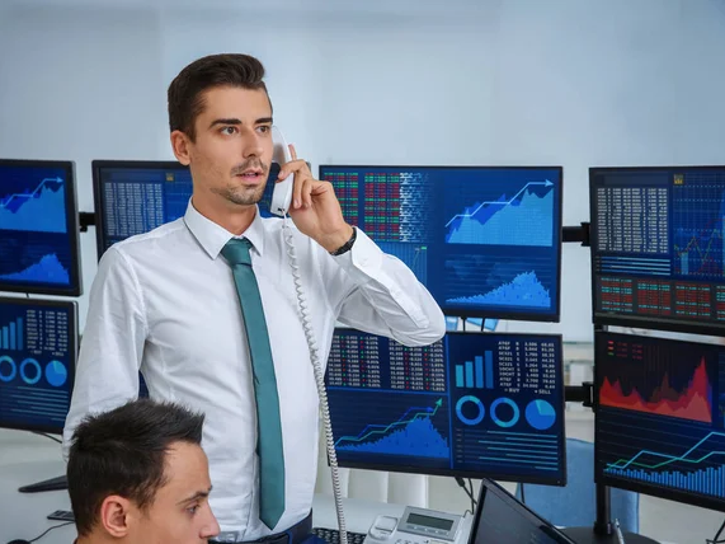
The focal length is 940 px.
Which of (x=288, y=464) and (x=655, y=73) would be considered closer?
(x=288, y=464)

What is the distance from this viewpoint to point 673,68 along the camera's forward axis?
411cm

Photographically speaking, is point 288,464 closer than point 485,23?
Yes

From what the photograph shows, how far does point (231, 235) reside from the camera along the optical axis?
1.77 metres

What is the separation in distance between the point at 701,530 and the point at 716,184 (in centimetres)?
248

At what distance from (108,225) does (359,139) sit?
2.29 metres

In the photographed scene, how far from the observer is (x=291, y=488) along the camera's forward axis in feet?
5.86

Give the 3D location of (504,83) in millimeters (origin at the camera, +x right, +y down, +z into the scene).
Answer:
(648, -859, 4269)

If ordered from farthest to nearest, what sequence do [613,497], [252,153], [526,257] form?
[613,497], [526,257], [252,153]

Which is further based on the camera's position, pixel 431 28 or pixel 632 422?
pixel 431 28

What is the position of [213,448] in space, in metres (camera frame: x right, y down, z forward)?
(-0.27, 0.32, 1.72)

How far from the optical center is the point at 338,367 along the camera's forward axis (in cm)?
218

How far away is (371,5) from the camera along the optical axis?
439 cm

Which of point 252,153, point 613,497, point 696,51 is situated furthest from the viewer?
point 696,51

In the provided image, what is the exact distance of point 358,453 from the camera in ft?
7.23

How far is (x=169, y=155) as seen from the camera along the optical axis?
467 cm

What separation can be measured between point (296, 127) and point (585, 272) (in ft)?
5.03

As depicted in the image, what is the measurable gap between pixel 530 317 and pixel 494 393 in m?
0.19

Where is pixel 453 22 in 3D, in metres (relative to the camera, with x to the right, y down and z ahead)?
(0.42, -1.14, 4.29)

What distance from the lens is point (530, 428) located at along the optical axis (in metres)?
2.08

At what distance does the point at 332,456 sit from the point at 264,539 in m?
0.27

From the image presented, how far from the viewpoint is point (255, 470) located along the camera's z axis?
1755 millimetres

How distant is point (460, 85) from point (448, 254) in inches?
94.8
